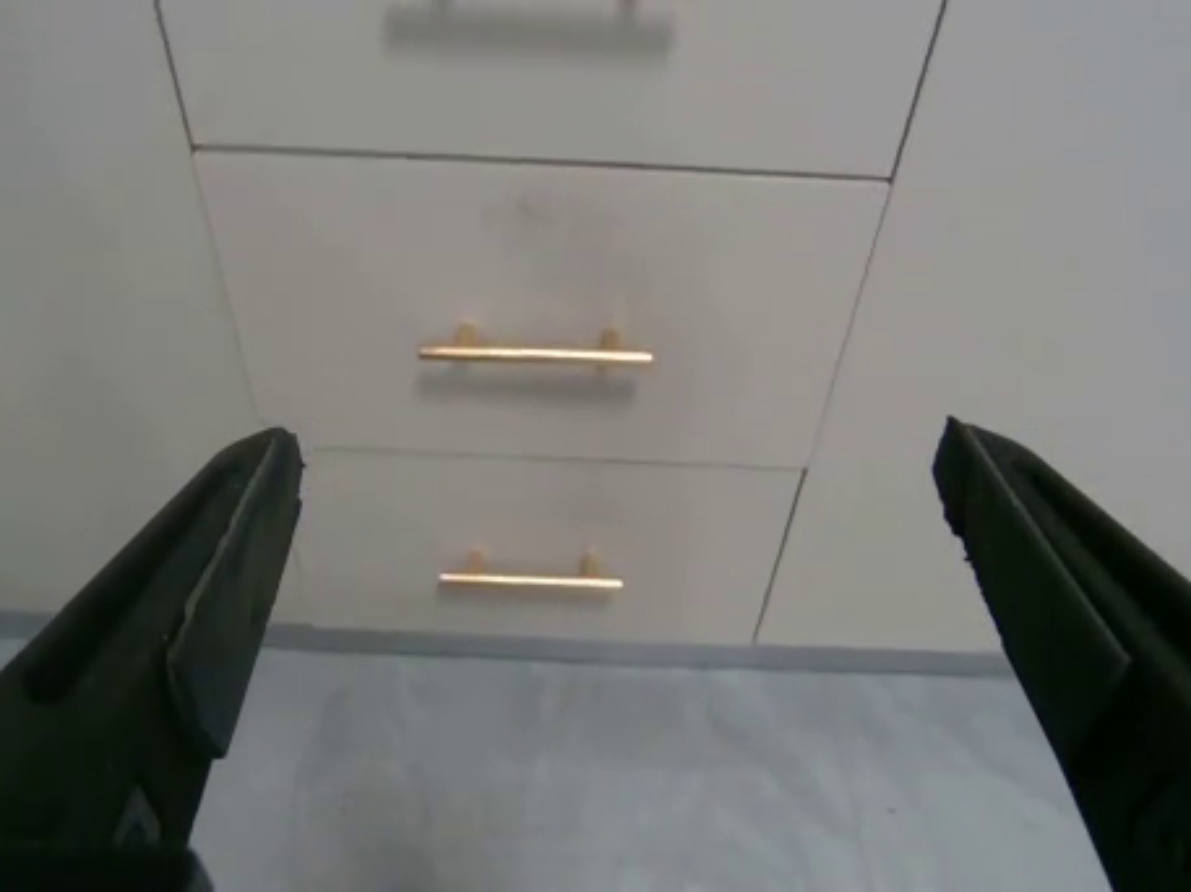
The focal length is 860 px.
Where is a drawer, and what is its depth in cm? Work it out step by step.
Location: (699, 82)
Edges: (181, 88), (913, 88)
Apparent size = 913 − 181 = 732 px
Actual size ≈ 41.8 cm
Depth = focal length × actual size / apparent size = 860 × 41.8 / 732 = 49.1 cm
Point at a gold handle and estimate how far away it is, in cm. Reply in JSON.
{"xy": [467, 350], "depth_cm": 59.5}
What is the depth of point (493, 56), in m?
0.47
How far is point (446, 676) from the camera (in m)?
0.83
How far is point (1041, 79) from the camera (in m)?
0.48
